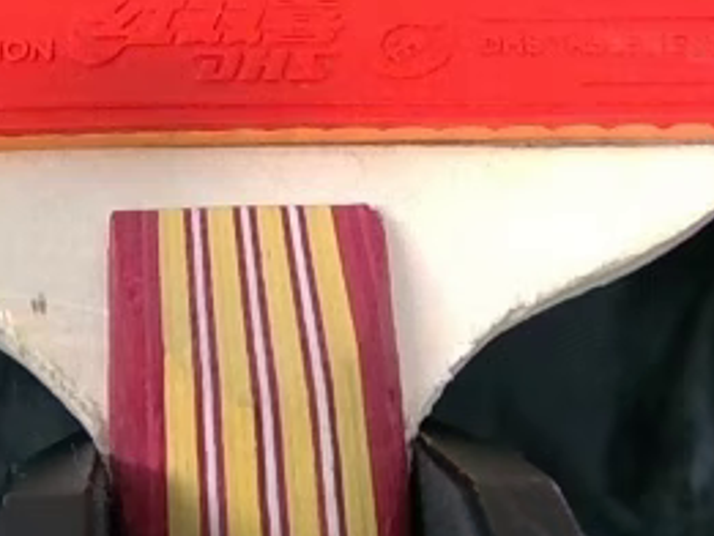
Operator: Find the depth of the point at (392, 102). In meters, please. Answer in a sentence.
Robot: Measured from the camera, the point at (392, 102) is 0.108 metres away.
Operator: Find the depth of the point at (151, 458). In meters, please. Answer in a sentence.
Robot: Measured from the camera, the point at (151, 458) is 0.081 metres away.
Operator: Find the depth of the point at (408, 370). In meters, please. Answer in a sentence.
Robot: Measured from the camera, the point at (408, 370) is 0.093 metres away.
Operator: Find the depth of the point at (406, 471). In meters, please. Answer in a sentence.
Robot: Measured from the camera, the point at (406, 471) is 0.086 metres away.
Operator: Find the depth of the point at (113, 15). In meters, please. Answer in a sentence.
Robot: Measured from the camera, the point at (113, 15) is 0.106 metres away.
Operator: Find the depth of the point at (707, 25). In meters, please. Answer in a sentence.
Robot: Measured from the camera, the point at (707, 25) is 0.118 metres away.
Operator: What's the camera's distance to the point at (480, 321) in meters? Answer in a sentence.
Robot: By my estimate, the point at (480, 321) is 0.099 metres from the camera.
